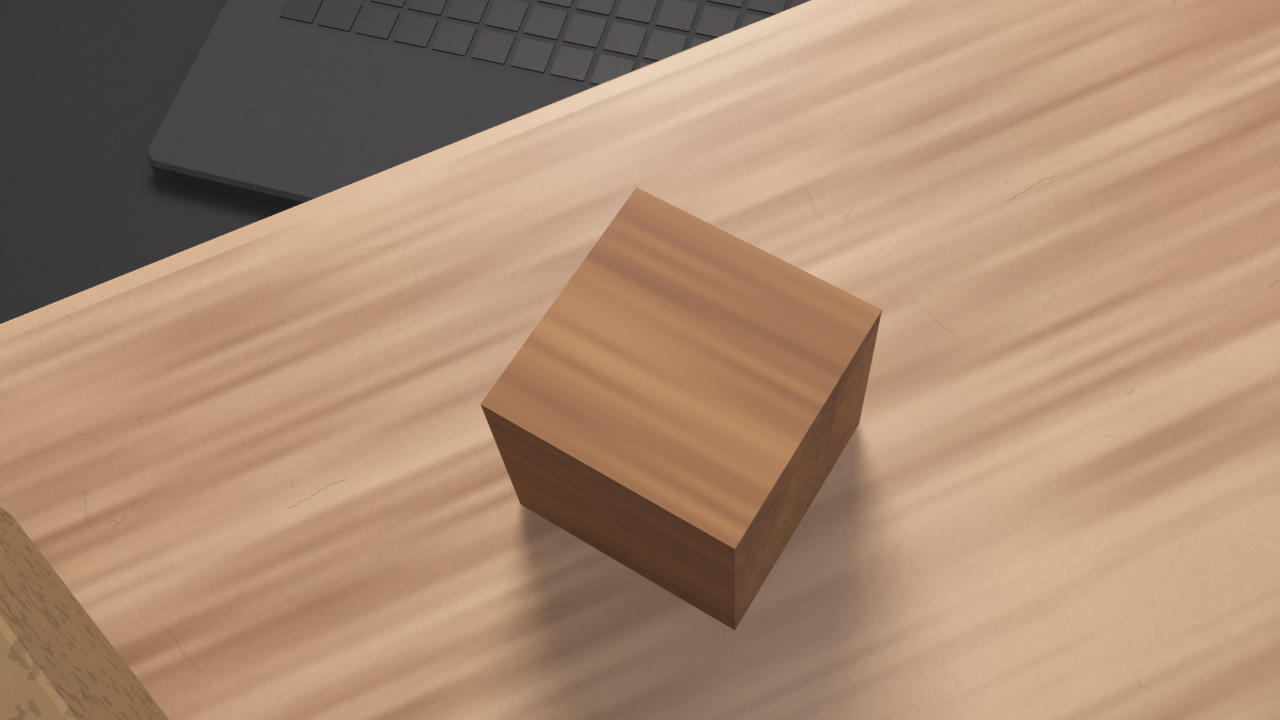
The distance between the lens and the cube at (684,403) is 19.2 cm.
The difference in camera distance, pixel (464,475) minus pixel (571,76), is -40.0 cm.
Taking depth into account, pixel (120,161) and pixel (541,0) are 20.6 cm apart.
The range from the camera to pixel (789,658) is 21.6 cm.
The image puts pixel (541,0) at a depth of 65.2 cm.
